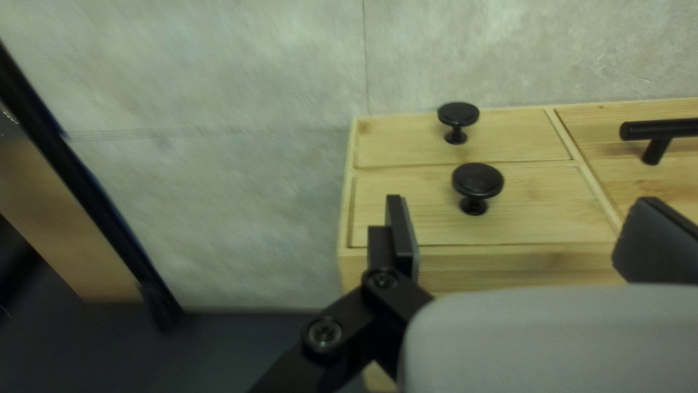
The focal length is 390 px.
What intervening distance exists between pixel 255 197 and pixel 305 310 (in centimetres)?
23.2

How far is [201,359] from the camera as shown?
1.867 feet

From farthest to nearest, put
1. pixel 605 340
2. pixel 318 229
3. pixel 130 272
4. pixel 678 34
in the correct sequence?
pixel 130 272
pixel 318 229
pixel 678 34
pixel 605 340

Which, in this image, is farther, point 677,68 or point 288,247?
point 288,247

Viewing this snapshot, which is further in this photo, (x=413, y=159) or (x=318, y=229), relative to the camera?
(x=318, y=229)

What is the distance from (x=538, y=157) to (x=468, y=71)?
0.304 ft

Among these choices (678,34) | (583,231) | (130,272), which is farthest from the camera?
(130,272)

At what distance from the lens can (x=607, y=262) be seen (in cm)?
22.4

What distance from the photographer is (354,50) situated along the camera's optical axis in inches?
12.42

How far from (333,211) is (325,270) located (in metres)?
0.11

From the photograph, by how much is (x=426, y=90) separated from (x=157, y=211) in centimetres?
33.9

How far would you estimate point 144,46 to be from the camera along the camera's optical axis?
32.5 centimetres

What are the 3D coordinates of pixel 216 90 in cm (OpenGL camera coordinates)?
(-11.8, 9.4, -34.9)

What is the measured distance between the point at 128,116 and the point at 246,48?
145 mm

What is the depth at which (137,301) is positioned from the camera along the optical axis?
2.019 ft

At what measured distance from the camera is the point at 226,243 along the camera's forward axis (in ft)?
1.62

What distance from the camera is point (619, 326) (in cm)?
7.3

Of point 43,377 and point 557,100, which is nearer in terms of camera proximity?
point 557,100

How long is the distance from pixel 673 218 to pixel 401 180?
0.546 ft

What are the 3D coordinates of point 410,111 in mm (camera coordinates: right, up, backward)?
(55, 76, -350)

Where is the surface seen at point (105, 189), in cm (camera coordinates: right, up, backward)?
(-27.7, 0.8, -44.2)

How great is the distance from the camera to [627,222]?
147 millimetres

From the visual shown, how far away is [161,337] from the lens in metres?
0.59
